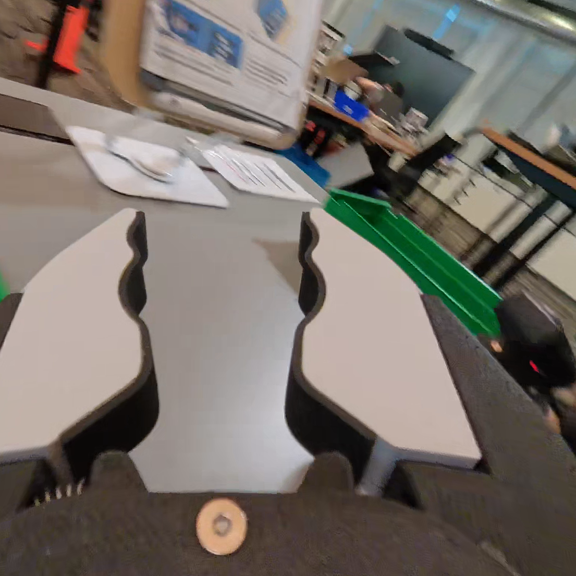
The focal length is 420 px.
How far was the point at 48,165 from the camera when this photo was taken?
454 mm

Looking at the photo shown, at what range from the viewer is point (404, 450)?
0.225 feet

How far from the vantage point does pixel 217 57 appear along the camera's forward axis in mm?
465

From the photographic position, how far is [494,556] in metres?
0.059

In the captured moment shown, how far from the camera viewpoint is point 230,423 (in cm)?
34.7

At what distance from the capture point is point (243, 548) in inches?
2.06

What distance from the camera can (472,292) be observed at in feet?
2.515

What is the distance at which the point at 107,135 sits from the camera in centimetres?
54.2

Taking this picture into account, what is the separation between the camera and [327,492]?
0.061 meters
